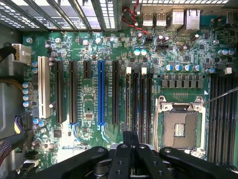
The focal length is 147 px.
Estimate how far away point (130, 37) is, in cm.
21.1
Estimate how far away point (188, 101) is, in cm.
21.4
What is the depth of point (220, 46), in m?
0.211
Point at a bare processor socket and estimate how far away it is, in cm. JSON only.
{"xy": [181, 128], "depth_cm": 21.6}
